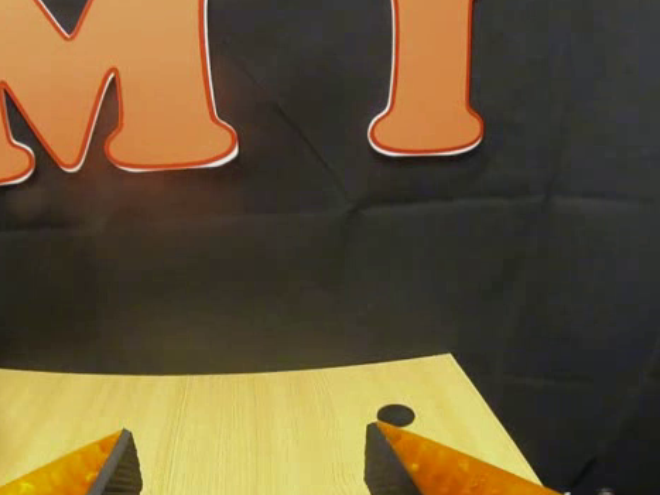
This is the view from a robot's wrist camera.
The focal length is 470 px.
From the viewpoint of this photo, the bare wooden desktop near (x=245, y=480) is 51.3 cm away.
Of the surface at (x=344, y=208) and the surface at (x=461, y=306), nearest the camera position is the surface at (x=344, y=208).
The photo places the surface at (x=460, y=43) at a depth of 54.3 cm.
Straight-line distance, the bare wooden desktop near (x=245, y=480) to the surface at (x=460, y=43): 70.4 cm.
